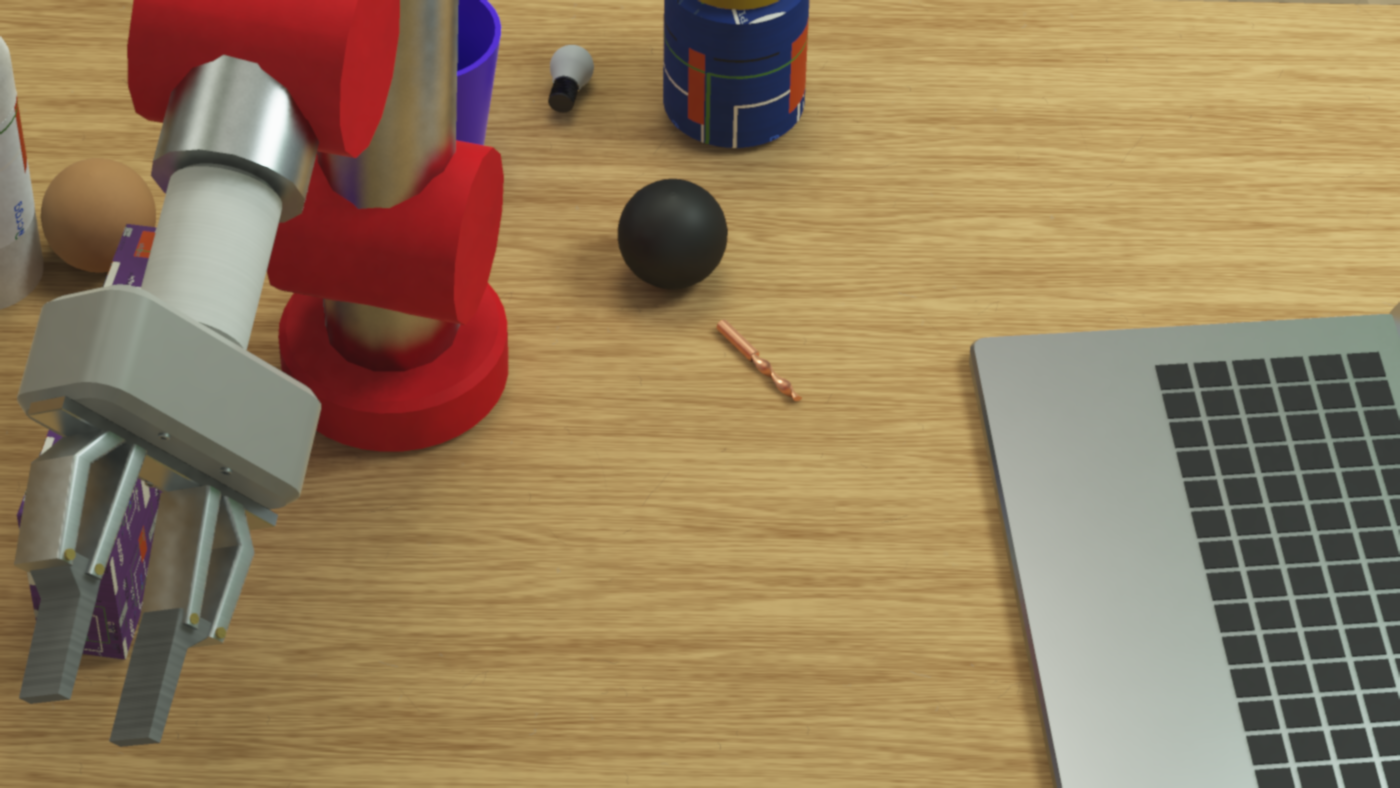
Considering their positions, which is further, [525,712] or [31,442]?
[31,442]

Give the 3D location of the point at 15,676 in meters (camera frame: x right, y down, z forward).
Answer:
(-0.310, 0.128, 1.681)

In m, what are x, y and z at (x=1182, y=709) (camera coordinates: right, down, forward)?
(0.216, 0.141, 1.662)

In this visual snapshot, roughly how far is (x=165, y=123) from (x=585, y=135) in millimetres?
449

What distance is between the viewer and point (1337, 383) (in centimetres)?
179.9

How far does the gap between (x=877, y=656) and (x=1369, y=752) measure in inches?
8.86

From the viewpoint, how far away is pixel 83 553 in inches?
56.11

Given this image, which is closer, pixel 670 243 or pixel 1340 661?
pixel 1340 661

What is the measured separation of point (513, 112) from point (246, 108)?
0.455 meters

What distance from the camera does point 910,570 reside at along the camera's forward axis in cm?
173.1

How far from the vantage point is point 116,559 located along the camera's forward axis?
64.88 inches

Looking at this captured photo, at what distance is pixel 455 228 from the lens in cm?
168.8

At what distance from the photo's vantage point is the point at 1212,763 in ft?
5.386

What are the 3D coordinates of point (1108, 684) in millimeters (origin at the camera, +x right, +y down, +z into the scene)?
(184, 131, 1671)

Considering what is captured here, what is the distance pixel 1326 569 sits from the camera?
172.0 centimetres

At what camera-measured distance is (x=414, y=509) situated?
1.753 metres

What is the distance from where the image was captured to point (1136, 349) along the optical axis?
181.4cm

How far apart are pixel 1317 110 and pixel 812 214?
280 millimetres

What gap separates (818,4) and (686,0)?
0.158 m

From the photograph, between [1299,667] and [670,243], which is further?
[670,243]

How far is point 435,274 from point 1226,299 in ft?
1.365
